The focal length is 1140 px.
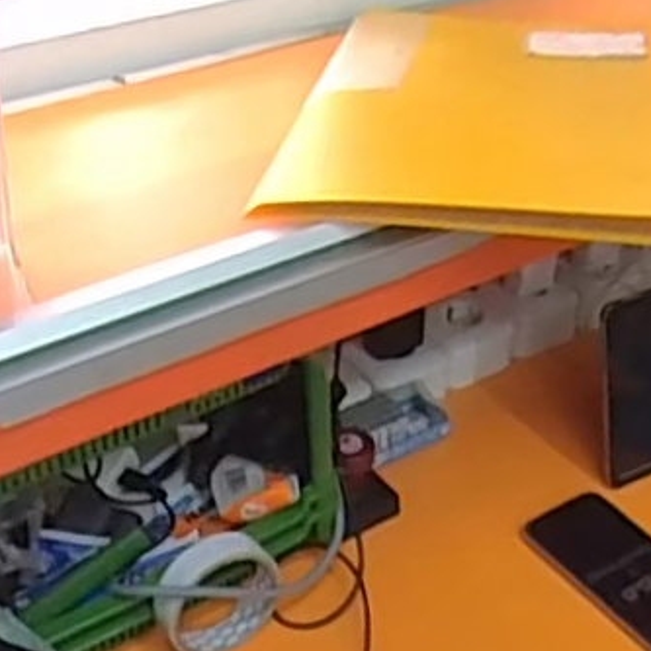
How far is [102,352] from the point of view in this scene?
56.3 cm

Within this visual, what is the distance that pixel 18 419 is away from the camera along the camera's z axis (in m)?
0.551

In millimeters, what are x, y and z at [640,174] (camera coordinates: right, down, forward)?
(176, -84, 639)

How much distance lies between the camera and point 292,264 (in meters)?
0.618

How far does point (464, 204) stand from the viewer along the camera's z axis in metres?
0.624

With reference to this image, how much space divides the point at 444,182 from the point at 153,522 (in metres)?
0.328

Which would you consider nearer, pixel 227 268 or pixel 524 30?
pixel 227 268

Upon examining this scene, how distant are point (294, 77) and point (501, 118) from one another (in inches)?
6.89

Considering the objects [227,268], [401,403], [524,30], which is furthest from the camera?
[401,403]

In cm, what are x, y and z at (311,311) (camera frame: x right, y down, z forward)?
(-0.7, -0.7, 63.8)

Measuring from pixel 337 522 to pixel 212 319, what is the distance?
11.79 inches

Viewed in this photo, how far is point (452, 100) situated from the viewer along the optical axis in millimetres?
755

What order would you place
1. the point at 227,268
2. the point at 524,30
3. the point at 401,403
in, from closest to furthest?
the point at 227,268 → the point at 524,30 → the point at 401,403

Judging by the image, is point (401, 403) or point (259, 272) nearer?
point (259, 272)

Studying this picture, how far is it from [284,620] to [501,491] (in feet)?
0.710

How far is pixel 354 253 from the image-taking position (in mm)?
643

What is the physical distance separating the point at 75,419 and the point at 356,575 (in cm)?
32.8

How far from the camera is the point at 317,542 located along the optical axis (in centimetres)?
84.1

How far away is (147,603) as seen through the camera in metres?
0.765

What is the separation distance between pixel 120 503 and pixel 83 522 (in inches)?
1.38

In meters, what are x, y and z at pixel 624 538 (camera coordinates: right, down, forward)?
(0.231, 0.165, 0.872)

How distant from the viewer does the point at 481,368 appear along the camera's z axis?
105.8 cm
